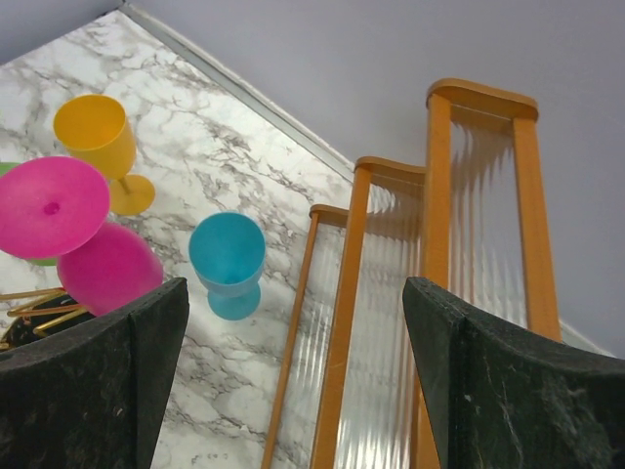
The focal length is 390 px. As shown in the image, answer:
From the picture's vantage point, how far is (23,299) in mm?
507

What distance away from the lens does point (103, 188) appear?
26.0 cm

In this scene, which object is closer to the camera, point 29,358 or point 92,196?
point 29,358

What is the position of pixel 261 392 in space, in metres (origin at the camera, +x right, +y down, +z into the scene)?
(-0.069, 0.204, 0.501)

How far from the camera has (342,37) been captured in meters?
0.532

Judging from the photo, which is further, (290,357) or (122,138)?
(290,357)

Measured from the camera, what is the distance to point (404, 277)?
600 mm

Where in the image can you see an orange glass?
[93,132]

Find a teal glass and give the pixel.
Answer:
[226, 256]

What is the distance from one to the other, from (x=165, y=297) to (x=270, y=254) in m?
0.464

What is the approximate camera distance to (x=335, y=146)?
27.41 inches

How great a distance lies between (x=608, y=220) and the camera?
1.503ft

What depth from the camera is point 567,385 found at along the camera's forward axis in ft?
0.185

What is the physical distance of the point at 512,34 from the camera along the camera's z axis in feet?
1.287

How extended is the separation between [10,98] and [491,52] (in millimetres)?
748

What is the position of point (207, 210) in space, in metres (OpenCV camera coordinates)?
(-0.168, -0.040, 0.605)

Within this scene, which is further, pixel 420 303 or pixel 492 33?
pixel 492 33

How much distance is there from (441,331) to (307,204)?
53.5cm

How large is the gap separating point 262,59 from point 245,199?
0.841ft
